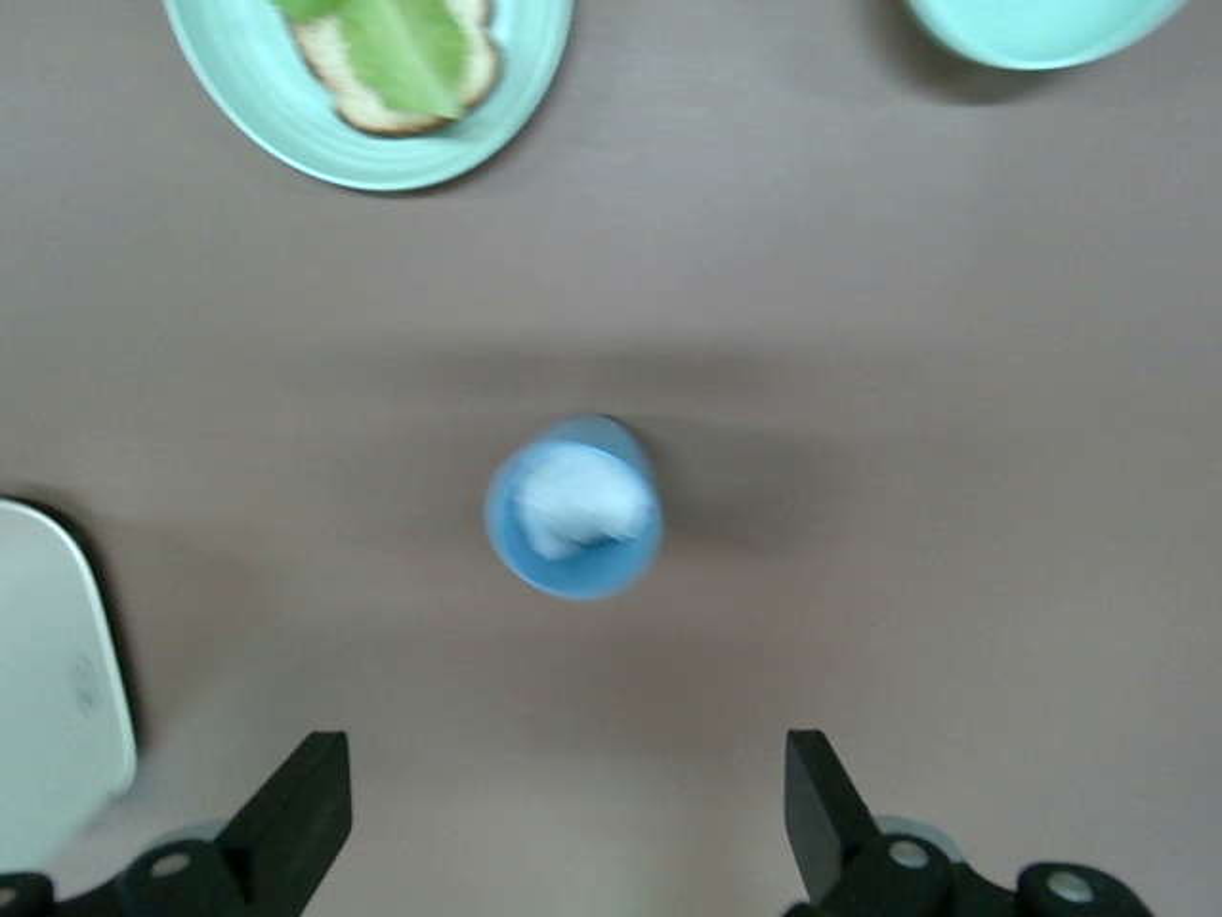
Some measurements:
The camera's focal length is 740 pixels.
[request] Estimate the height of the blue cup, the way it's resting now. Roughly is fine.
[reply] Approximately 94 mm
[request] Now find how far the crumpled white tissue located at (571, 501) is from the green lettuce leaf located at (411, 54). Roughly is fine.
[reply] Approximately 228 mm
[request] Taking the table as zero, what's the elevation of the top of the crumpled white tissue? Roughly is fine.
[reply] Approximately 69 mm
